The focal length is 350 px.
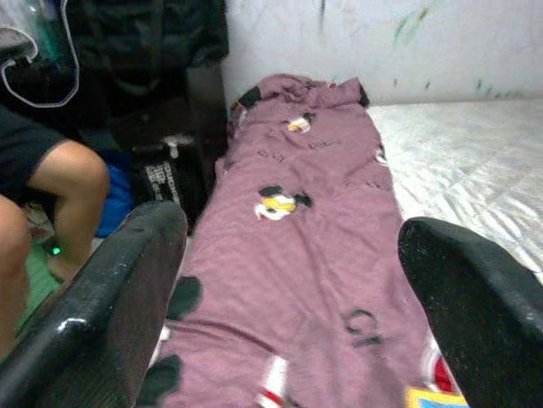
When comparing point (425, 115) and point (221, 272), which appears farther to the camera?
point (425, 115)

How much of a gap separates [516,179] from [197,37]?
0.834m

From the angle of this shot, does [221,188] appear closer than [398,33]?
Yes

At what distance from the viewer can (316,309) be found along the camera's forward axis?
46.5 centimetres

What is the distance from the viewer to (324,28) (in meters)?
1.166

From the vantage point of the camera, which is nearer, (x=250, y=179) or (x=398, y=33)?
(x=250, y=179)

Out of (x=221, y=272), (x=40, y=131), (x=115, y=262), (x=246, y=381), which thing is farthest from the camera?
(x=40, y=131)

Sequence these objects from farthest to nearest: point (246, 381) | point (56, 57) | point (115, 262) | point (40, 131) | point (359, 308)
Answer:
1. point (56, 57)
2. point (40, 131)
3. point (359, 308)
4. point (246, 381)
5. point (115, 262)

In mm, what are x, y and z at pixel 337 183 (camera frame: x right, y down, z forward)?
(136, -43, 738)

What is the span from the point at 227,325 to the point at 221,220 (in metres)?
0.263

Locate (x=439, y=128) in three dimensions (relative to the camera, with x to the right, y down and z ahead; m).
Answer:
(0.490, -0.221, 1.020)

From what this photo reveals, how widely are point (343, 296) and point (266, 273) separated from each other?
123 mm

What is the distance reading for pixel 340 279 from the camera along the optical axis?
509mm

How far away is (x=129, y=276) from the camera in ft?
0.208

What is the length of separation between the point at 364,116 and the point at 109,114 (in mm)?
766

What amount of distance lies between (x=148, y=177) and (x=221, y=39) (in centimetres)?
47.9

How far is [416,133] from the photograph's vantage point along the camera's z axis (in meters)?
1.001

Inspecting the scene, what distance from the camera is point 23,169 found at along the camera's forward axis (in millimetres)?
761

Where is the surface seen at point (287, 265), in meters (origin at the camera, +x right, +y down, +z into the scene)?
(0.021, 0.098, 0.548)

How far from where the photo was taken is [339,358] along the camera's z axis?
0.354 metres

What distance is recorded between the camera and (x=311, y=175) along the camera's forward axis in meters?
0.782

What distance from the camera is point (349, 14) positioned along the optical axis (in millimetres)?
1137

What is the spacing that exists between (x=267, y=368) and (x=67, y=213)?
684 millimetres
